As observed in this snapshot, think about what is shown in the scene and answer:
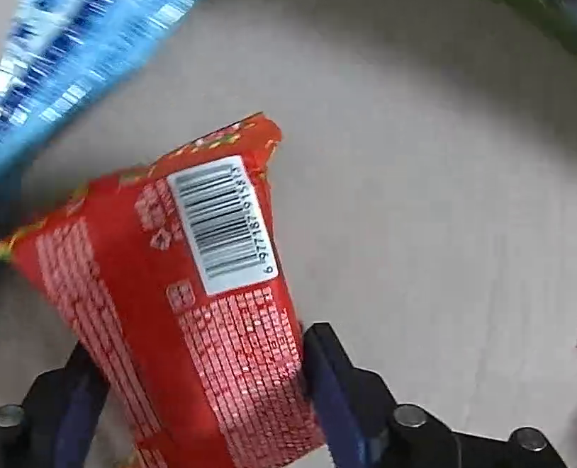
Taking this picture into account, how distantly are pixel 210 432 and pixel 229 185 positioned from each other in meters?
0.060

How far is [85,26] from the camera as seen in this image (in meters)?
0.109

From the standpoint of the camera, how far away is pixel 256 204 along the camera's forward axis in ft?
0.308

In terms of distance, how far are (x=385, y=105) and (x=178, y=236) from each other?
0.276 ft

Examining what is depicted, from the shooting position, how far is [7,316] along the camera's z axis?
0.113 meters

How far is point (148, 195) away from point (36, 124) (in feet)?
0.177

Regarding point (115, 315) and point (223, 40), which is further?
point (223, 40)

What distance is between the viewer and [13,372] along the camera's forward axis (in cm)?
11.4

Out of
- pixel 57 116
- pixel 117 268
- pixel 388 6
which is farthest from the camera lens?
pixel 388 6

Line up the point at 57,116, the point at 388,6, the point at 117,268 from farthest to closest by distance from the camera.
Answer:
the point at 388,6, the point at 57,116, the point at 117,268

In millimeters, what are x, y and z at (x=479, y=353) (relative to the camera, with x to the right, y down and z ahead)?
(77, 47, 155)

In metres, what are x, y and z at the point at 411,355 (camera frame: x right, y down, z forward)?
(0.045, 0.043, 0.148)

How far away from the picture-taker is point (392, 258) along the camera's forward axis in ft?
0.465

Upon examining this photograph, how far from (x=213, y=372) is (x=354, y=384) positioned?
32 millimetres

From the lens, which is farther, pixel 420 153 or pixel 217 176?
pixel 420 153

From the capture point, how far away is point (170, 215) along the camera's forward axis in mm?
90

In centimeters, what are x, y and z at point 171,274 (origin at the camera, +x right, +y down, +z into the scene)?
(-2.5, 0.9, 9.0)

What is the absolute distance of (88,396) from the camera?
0.086 meters

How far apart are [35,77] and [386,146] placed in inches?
4.40

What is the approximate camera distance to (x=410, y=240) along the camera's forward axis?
142 mm

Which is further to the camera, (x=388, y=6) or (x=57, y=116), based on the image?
(x=388, y=6)

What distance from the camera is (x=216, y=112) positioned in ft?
0.407
